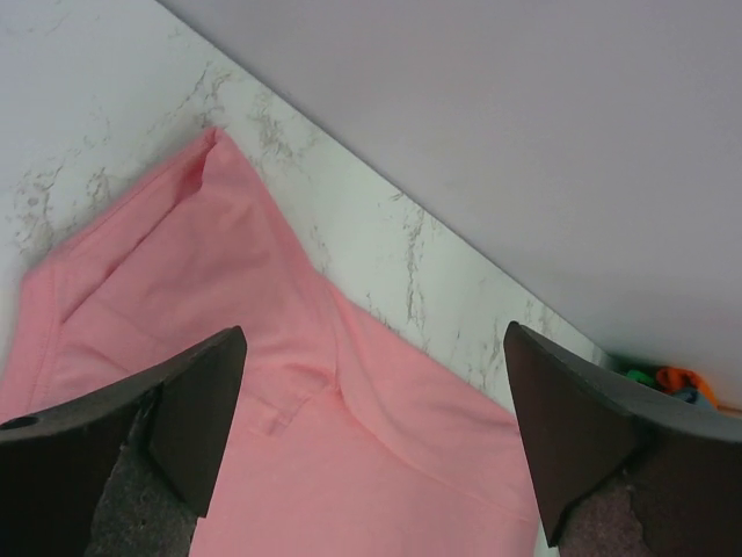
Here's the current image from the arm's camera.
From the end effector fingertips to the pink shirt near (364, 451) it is 27.9 cm.
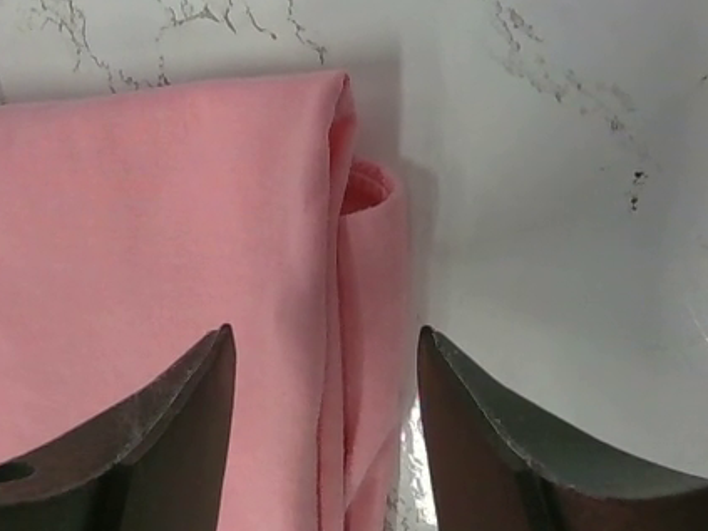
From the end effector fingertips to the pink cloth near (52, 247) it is 10.0 cm.
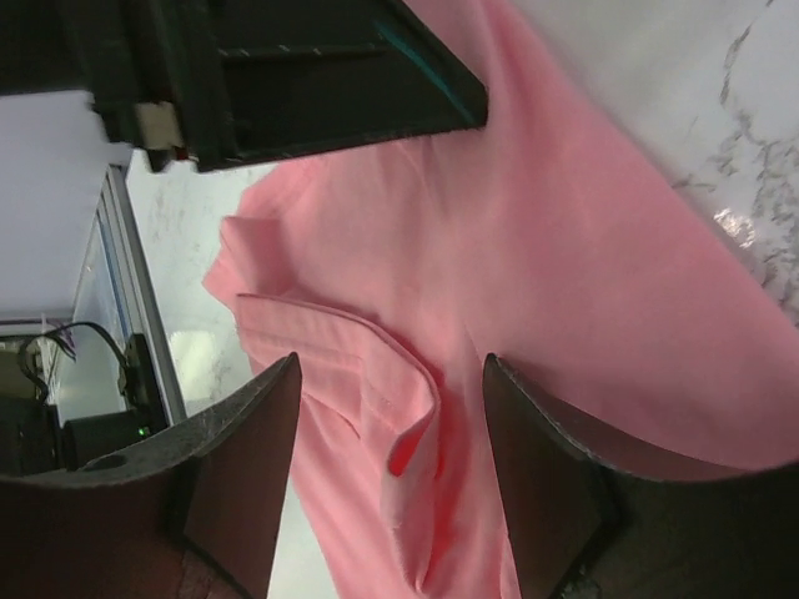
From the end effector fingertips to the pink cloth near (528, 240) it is 5.9 cm.
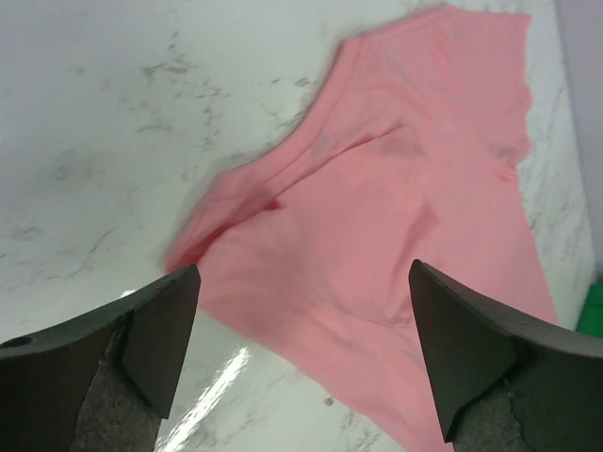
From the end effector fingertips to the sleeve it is 36.8 cm.
